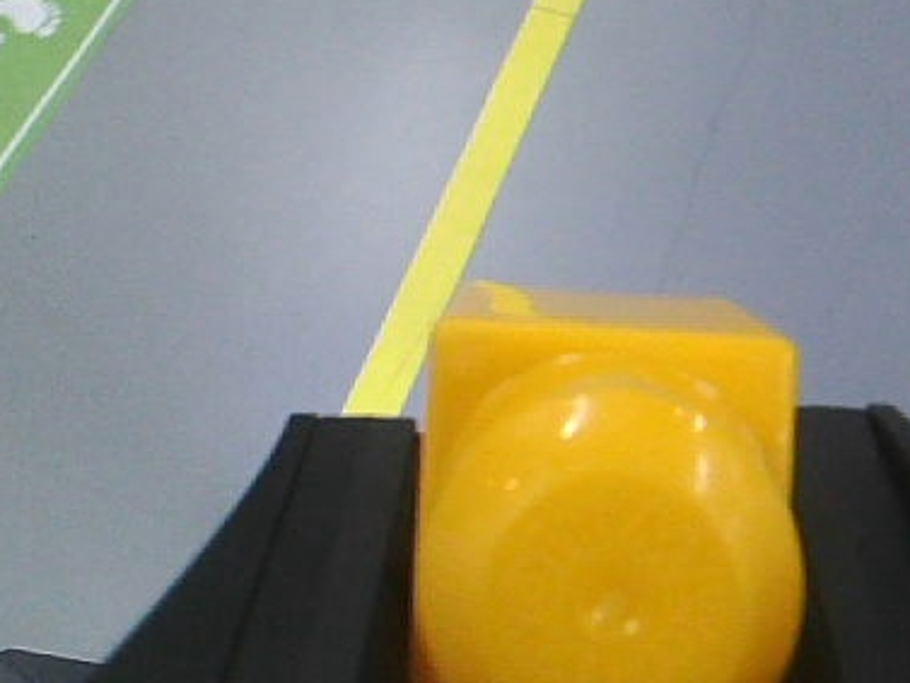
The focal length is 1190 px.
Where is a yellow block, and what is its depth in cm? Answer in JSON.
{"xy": [609, 580], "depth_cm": 9.2}
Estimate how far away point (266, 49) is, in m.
1.41
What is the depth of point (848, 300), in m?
1.23
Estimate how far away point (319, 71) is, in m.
1.40
